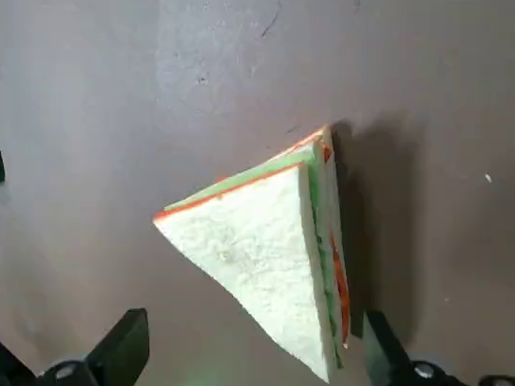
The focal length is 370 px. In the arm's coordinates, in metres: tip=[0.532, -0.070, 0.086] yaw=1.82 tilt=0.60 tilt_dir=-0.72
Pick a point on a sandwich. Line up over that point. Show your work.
Sandwich: pixel (259, 252)
Spot straight below the gripper: (299, 265)
Offset right in the picture ≈ -0.023 m
Offset up in the picture ≈ 0.001 m
Picture right, in the arm's axes = (cos(yaw), sin(yaw)) = (cos(1.82), sin(1.82)) = (-0.247, 0.969)
Picture up, in the arm's axes = (-sin(yaw), cos(yaw)) = (-0.969, -0.247)
Move = offset right × picture right + offset up × picture up = -0.023 × (-0.247, 0.969) + 0.001 × (-0.969, -0.247) = (0.005, -0.023) m
Goal = tip + move = (0.532, -0.070) + (0.005, -0.023) = (0.537, -0.093) m
Distance to move = √(0.005² + (-0.023)²) = 0.024 m
Lined up to begin with (within 0.02 m)? 0.024 ≥ 0.02, so no
